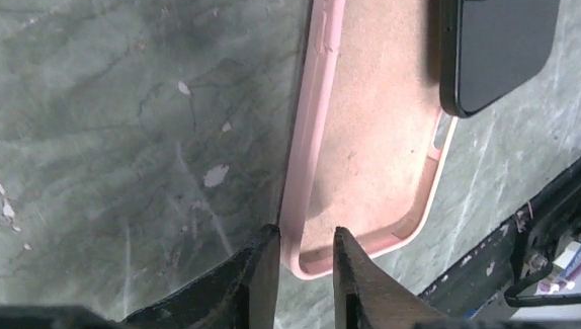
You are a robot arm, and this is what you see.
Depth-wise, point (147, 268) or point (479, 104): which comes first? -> point (147, 268)
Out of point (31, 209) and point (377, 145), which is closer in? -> point (31, 209)
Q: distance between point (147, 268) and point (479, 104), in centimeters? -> 13.8
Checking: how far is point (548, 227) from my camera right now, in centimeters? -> 30.0
